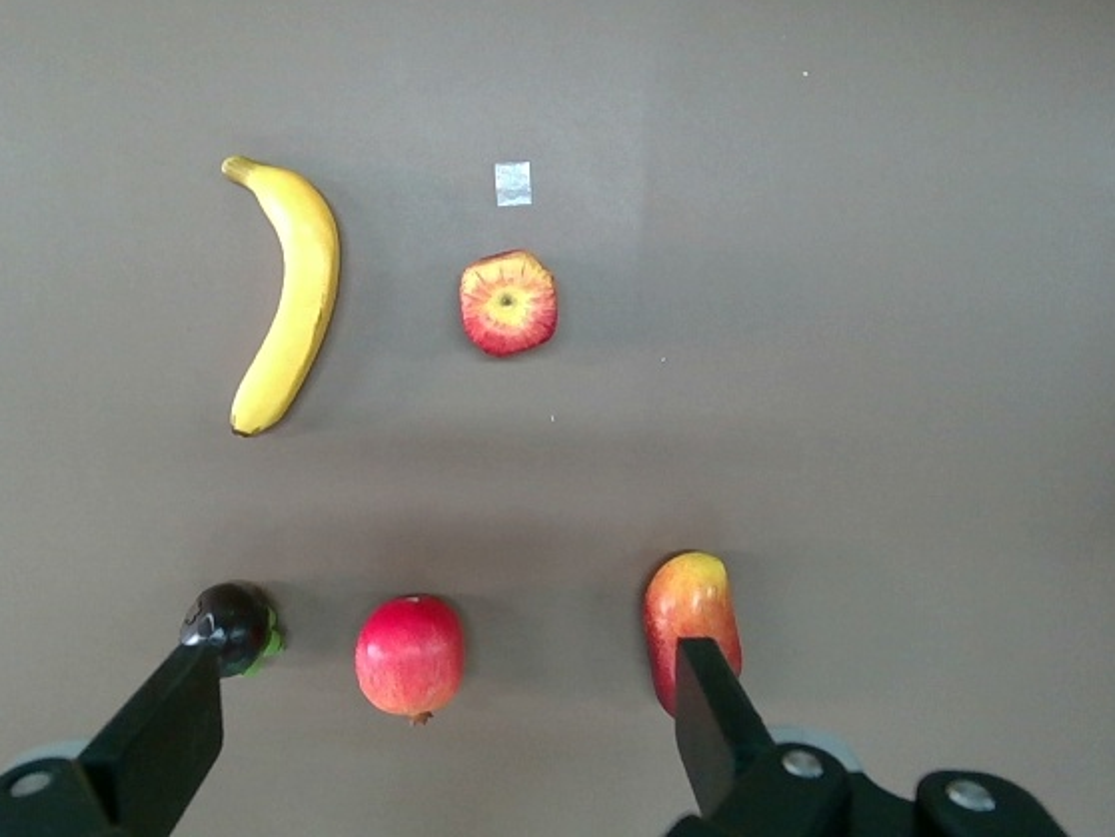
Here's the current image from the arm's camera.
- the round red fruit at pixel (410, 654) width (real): 7.7 cm
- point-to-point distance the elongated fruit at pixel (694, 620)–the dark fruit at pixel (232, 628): 31.4 cm
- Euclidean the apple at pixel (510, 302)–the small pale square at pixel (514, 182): 10.1 cm
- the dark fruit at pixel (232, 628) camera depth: 52.3 cm
